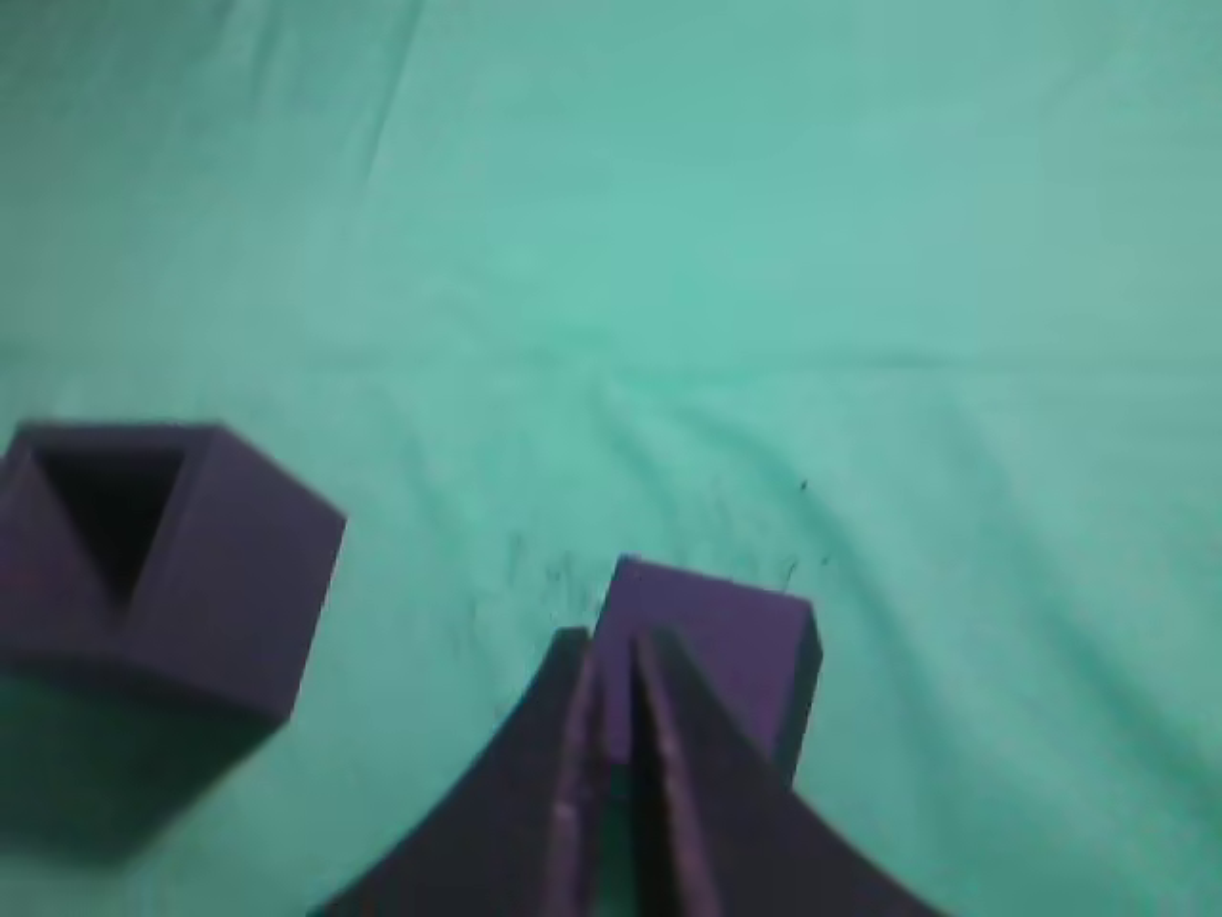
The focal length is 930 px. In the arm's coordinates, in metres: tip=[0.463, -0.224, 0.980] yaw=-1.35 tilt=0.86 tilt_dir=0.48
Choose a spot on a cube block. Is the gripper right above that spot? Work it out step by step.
Cube block: at (715, 631)
Spot straight below the gripper: (744, 711)
Offset right in the picture: about -0.007 m
Offset up in the picture: about 0.021 m
Picture right, in the arm's axes = (cos(yaw), sin(yaw)) = (cos(-1.35), sin(-1.35)) = (0.219, -0.976)
Picture up, in the arm's axes = (-sin(yaw), cos(yaw)) = (0.976, 0.219)
Move = offset right * picture right + offset up * picture up = -0.007 * (0.219, -0.976) + 0.021 * (0.976, 0.219) = (0.019, 0.011) m
Goal = tip + move = (0.463, -0.224) + (0.019, 0.011) = (0.482, -0.213) m
Distance to move = sqrt(0.019^2 + 0.011^2) = 0.022 m
Lined up (within 0.02 m)? 0.022 >= 0.02, so no
